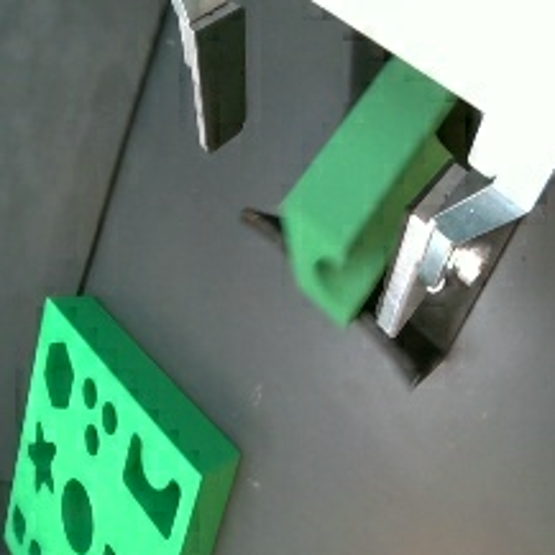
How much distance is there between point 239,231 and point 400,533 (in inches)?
8.06

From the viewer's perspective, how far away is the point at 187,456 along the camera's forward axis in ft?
0.98

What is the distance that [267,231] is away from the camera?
239 millimetres

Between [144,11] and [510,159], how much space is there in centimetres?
36.5

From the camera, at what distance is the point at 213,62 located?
13.8 cm

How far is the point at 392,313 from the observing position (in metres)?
0.13

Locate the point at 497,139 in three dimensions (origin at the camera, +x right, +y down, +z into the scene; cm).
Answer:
(5.1, -2.4, 9.3)

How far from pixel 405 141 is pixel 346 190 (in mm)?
32

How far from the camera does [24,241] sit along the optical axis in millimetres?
413

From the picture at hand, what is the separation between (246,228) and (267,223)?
9.1cm

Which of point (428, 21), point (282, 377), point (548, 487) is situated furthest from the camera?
point (282, 377)

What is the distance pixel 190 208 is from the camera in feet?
1.19

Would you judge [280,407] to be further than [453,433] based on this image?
Yes

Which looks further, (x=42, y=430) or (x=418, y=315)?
(x=42, y=430)

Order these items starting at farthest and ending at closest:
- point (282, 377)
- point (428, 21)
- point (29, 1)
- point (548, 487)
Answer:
1. point (29, 1)
2. point (282, 377)
3. point (548, 487)
4. point (428, 21)

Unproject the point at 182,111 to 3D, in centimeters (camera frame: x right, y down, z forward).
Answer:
(-8.7, -11.4, 36.7)

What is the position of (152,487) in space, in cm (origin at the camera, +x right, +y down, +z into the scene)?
(-10.8, 13.6, 33.9)

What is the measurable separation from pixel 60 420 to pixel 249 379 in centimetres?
20.2

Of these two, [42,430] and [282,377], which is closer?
[282,377]

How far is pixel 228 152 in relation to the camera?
33.9cm

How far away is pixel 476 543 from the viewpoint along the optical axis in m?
0.24

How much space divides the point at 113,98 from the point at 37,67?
6.8cm

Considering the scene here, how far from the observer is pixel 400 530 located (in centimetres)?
26.1
